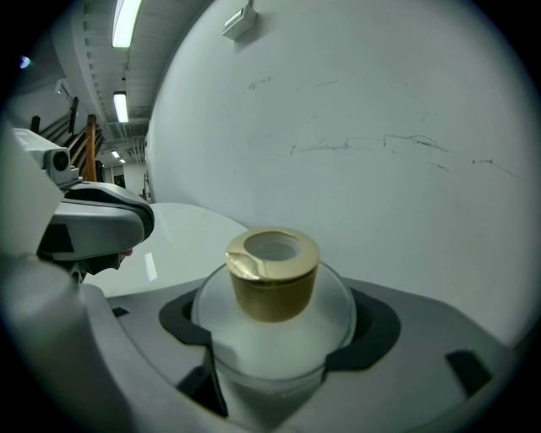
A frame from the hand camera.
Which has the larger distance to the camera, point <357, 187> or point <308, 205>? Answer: point <308, 205>
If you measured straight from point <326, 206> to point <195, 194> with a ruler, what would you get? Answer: ~49.8cm
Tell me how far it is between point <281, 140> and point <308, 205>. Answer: ~11.6cm
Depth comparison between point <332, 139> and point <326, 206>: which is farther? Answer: point <326, 206>
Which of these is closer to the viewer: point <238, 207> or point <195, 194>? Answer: point <238, 207>
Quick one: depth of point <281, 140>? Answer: ~19.4cm
